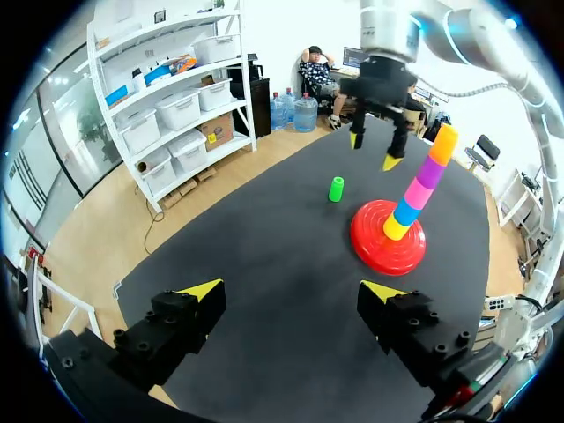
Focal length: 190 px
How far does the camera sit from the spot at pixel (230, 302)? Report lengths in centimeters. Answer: 27.4 centimeters.
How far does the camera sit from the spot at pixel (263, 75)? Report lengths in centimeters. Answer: 152.6 centimeters.
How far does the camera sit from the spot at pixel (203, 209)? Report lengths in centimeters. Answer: 132.7 centimeters.
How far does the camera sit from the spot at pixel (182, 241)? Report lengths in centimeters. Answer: 34.1 centimeters.
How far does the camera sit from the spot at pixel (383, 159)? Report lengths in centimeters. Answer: 53.3 centimeters.
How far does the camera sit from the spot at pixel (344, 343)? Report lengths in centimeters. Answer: 23.3 centimeters.
